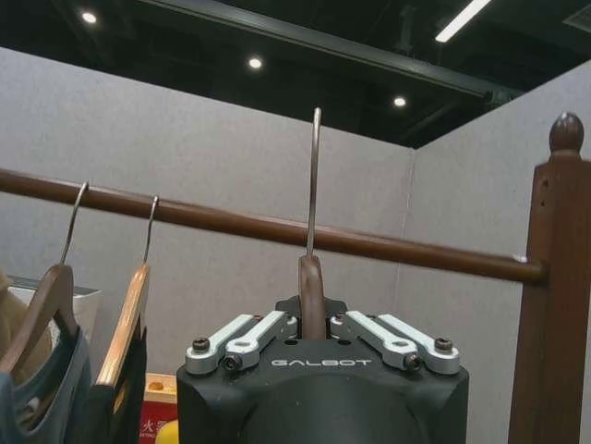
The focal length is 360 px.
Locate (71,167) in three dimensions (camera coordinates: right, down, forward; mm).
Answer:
(-548, -141, 893)

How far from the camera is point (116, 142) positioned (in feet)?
3.003

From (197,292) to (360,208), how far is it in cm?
49.0

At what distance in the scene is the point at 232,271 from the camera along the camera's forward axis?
3.119ft

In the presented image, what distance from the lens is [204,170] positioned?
94.9 cm

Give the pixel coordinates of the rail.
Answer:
(416,251)

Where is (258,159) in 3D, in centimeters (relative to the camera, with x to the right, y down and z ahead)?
(-9.0, -17.4, 96.9)

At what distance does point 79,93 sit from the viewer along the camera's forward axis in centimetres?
90.5

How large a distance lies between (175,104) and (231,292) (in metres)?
0.517

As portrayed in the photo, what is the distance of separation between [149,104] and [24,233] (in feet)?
1.450

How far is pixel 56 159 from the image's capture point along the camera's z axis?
888 mm

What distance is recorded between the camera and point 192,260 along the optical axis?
0.936 metres

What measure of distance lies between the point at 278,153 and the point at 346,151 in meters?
0.192

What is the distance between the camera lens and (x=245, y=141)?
0.967 m

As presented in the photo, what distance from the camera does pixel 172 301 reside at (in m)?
0.919
